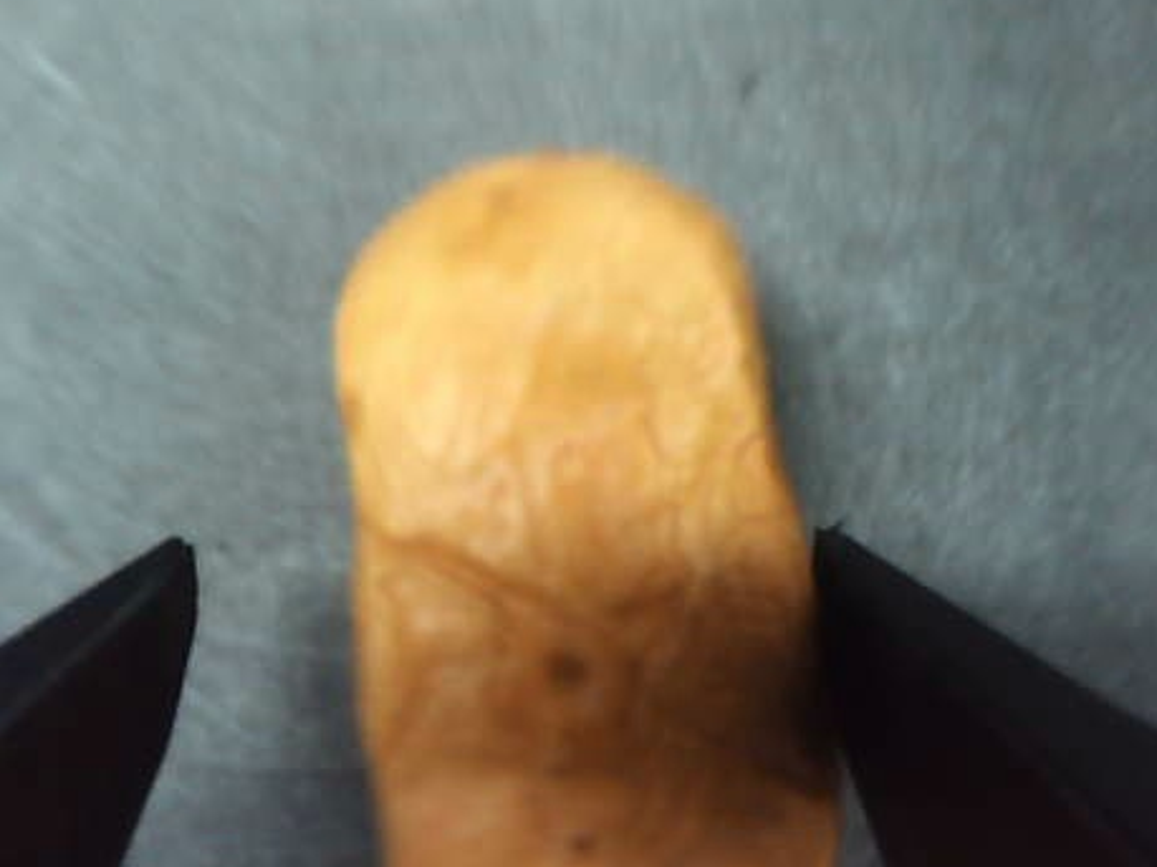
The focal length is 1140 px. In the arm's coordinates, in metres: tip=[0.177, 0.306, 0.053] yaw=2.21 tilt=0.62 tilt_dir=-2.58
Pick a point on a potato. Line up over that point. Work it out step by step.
Potato: pixel (572, 559)
Spot straight below the gripper: (511, 573)
Gap right in the image: about 0.003 m
Gap up in the image: about 0.001 m
Image right, in the arm's axes = (cos(yaw), sin(yaw)) = (cos(2.21), sin(2.21)) = (-0.597, 0.803)
Image up, in the arm's axes = (-sin(yaw), cos(yaw)) = (-0.803, -0.597)
Move = gap right * image right + gap up * image up = 0.003 * (-0.597, 0.803) + 0.001 * (-0.803, -0.597) = (-0.003, 0.002) m
New position = tip + move = (0.177, 0.306) + (-0.003, 0.002) = (0.174, 0.308) m
Distance to move = sqrt((-0.003)^2 + 0.002^2) = 0.004 m
Already lined up (within 0.02 m)? 0.004 < 0.02, so yes
